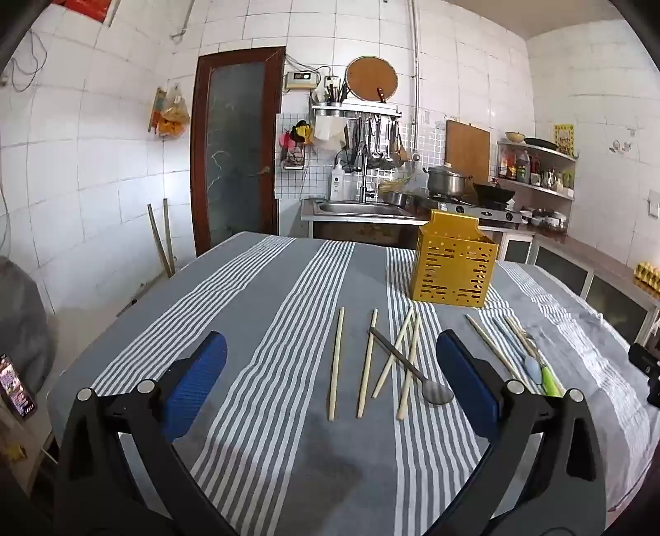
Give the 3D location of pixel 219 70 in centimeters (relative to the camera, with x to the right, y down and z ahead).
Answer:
(-82.1, -143.6, 136.0)

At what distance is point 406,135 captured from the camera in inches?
63.34

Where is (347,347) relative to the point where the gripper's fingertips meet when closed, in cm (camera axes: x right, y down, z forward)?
(2.5, 8.7, 22.2)

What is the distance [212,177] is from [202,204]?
0.214m

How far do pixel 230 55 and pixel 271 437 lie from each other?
218.1 cm

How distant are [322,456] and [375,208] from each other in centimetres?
156.9

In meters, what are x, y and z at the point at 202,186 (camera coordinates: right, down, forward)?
(-0.918, -0.555, 1.621)

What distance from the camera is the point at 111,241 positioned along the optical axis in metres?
1.030

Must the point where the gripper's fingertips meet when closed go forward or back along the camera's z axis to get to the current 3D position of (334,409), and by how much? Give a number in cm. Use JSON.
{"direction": "forward", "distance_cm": 11.1}

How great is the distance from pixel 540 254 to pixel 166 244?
2671 millimetres

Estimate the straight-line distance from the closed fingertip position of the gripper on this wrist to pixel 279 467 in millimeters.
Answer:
156

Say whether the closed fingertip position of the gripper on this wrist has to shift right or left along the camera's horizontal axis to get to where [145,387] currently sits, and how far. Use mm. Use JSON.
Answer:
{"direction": "left", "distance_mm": 61}

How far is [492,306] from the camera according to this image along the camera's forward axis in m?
0.449

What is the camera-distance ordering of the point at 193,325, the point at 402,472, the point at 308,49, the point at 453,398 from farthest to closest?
1. the point at 308,49
2. the point at 193,325
3. the point at 453,398
4. the point at 402,472

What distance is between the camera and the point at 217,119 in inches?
58.74

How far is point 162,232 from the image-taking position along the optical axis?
5.172ft

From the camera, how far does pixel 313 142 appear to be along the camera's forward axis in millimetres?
1470

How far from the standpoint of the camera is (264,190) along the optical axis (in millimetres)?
1672

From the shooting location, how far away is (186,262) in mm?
1755

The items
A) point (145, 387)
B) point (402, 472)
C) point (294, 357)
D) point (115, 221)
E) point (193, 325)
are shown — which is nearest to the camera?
point (145, 387)

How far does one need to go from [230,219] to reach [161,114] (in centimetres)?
98.0

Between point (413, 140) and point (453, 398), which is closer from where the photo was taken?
point (453, 398)

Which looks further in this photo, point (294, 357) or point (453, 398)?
point (294, 357)

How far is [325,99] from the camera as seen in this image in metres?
1.471

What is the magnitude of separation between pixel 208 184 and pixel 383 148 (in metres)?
1.262

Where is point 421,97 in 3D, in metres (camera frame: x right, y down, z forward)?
(0.689, -1.247, 1.530)
